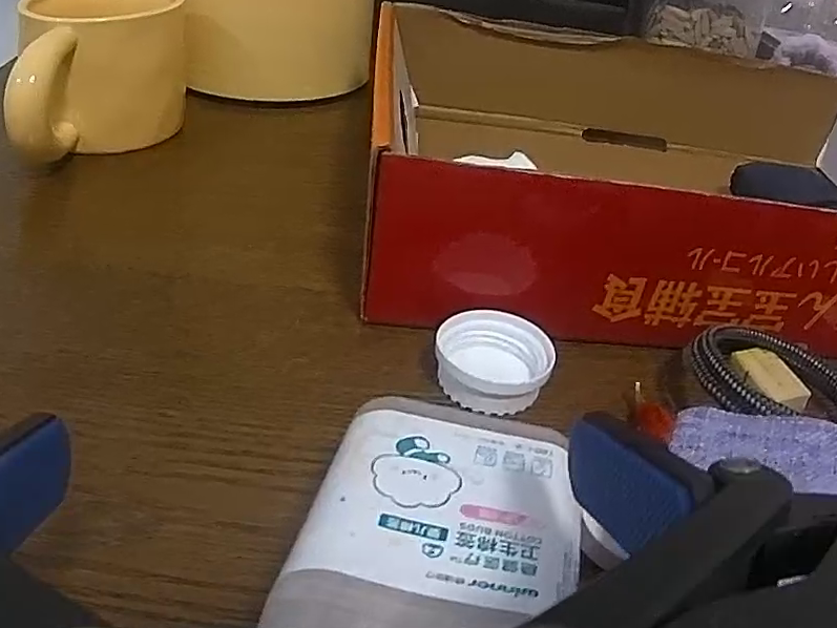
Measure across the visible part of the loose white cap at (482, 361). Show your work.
Physical span ≈ 3.9 cm
Endpoints: (434, 357), (552, 369)
Span in pixels = √((552 − 434)² + (369 − 357)²) = 119 px
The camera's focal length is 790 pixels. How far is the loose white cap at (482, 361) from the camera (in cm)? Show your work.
Depth = focal length × physical span / span in pixels = 790 × 3.9 / 119 = 25.9 cm
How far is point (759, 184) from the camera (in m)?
0.375
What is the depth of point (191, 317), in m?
0.288
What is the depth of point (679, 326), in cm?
27.5
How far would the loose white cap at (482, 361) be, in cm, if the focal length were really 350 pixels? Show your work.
Depth = focal length × physical span / span in pixels = 350 × 3.9 / 119 = 11.5 cm
